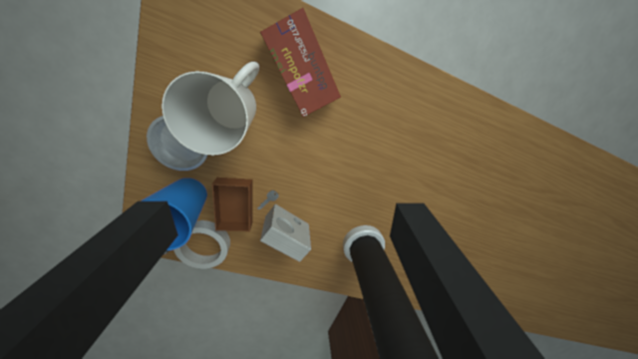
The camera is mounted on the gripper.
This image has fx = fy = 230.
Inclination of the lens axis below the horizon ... 66°
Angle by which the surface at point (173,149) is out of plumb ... 89°
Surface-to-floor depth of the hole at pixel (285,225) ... 5 millimeters
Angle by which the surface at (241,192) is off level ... 0°
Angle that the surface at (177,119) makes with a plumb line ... 4°
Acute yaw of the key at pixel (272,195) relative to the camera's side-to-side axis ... 42°
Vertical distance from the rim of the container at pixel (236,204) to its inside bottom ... 28 millimeters
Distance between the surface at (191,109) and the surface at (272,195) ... 199 millimeters
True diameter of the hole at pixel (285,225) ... 39 millimeters
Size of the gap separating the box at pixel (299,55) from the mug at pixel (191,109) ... 23 millimeters
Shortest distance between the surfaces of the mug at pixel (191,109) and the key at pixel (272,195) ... 125 millimeters
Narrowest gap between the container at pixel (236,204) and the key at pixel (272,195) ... 10 millimeters
